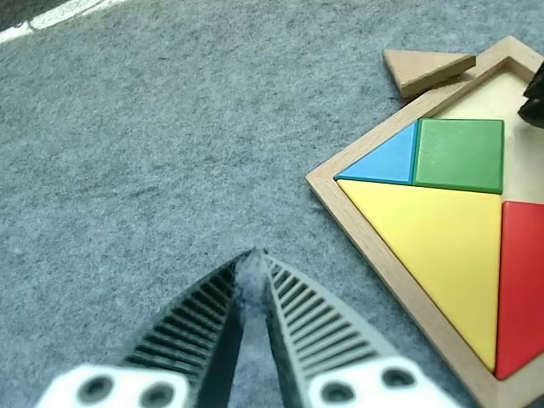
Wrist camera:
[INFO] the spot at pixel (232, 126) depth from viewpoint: 220 mm
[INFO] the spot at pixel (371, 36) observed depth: 218 mm
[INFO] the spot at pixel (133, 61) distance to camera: 266 mm
